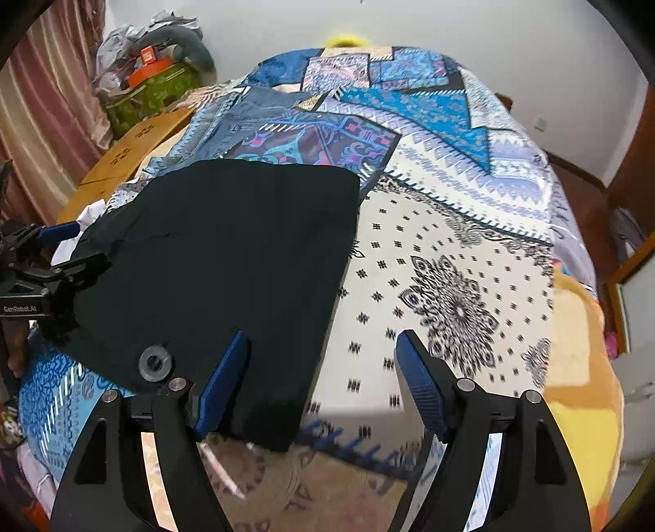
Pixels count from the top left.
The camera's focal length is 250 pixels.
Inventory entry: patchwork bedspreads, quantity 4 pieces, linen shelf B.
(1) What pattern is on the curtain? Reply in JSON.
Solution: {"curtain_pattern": "stripes"}
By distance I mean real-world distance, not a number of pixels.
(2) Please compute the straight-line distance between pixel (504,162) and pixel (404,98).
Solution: roughly 0.190 m
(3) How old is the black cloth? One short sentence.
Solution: The photo can't show how old the black cloth is.
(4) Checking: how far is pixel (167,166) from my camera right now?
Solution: roughly 0.404 m
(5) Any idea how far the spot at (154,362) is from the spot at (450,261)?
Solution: roughly 0.228 m
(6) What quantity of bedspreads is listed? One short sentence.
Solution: The entry lists 4 pieces.
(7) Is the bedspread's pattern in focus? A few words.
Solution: Yes, mostly sharp
